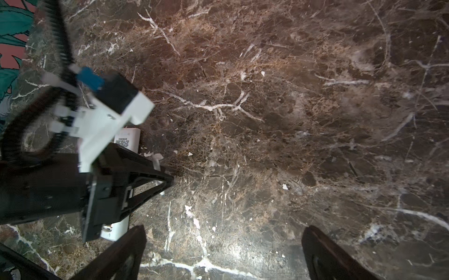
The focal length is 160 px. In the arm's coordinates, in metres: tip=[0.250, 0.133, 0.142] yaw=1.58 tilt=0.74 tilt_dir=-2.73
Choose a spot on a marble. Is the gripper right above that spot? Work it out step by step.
Marble: pixel (298, 93)
Where the gripper would land: (253, 203)
Offset right in the image: about 0.069 m
Offset up in the image: about 0.140 m
Image right, in the arm's axes = (cos(yaw), sin(yaw)) = (cos(1.58), sin(1.58)) = (-0.009, 1.000)
Image up, in the arm's axes = (-sin(yaw), cos(yaw)) = (-1.000, -0.009)
Move = offset right * image right + offset up * image up = 0.069 * (-0.009, 1.000) + 0.140 * (-1.000, -0.009) = (-0.141, 0.068) m
Target = tip + move = (0.250, 0.133) + (-0.141, 0.068) = (0.109, 0.201) m
Length of the move = sqrt((-0.141)^2 + 0.068^2) = 0.157 m
Lined up (within 0.02 m)? 0.157 >= 0.02, so no
